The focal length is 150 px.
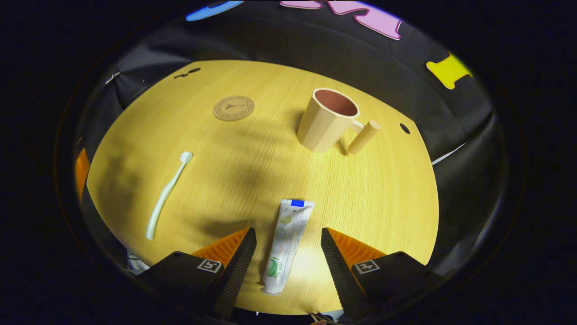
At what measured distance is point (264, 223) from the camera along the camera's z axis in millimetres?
182

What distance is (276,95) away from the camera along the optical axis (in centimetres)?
32.1

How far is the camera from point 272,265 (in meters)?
0.132

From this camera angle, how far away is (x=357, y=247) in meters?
0.094

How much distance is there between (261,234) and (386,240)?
228mm

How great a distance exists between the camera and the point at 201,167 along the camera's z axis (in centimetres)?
20.1

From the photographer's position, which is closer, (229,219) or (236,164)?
(229,219)

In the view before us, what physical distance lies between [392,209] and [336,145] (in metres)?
0.192

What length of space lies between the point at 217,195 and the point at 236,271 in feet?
0.453

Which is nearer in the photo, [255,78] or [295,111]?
[295,111]

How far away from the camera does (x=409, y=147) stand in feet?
1.132

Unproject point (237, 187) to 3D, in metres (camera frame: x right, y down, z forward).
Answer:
(-0.074, 0.034, 0.199)

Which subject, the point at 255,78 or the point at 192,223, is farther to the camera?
the point at 255,78

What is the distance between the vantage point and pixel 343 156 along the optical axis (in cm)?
26.3

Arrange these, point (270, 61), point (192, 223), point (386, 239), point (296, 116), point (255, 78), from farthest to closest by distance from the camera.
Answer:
point (270, 61) → point (255, 78) → point (296, 116) → point (386, 239) → point (192, 223)

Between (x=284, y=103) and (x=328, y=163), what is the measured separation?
0.189 metres

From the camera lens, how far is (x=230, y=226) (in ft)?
0.554

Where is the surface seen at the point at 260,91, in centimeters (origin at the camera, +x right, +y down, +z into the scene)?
(-7.2, -21.6, 31.9)

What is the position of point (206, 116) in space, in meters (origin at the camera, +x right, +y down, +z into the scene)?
(-0.174, -0.118, 0.252)

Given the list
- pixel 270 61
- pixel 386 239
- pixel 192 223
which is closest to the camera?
pixel 192 223

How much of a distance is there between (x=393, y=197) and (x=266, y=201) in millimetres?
255

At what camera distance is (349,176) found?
244 mm

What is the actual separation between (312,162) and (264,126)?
4.63 inches
